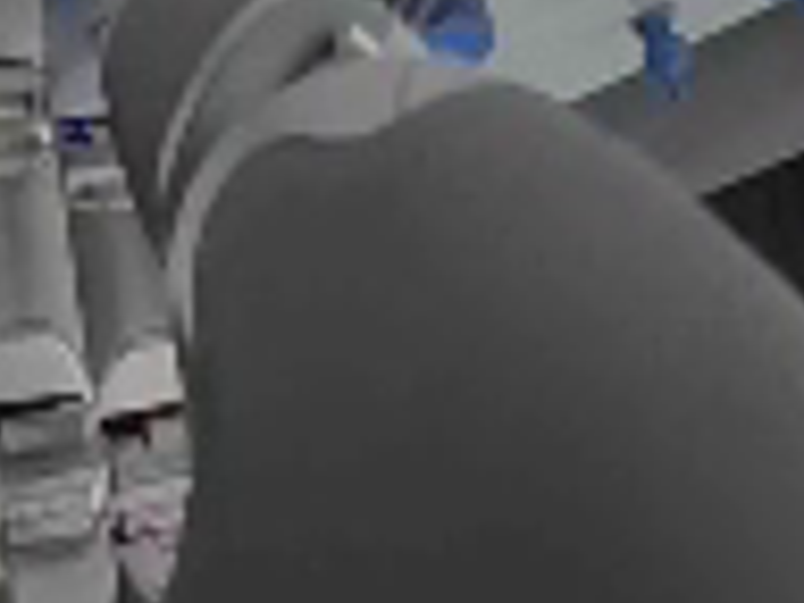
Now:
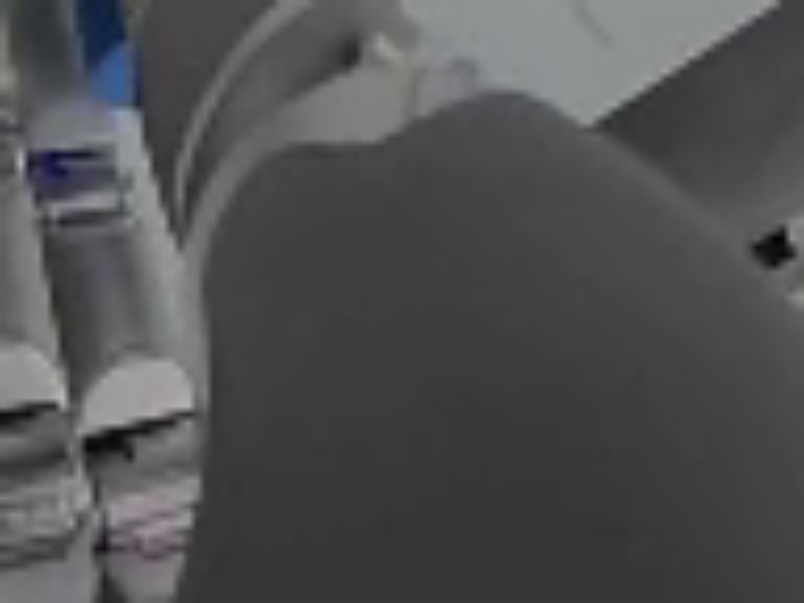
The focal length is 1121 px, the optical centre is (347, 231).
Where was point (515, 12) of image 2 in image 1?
out of view
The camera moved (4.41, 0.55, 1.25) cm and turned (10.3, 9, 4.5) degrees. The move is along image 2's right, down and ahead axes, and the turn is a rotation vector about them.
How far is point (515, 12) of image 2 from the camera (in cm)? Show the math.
Match in image 1: out of view, so can't triangulate
Depth ≈ 27.1 cm
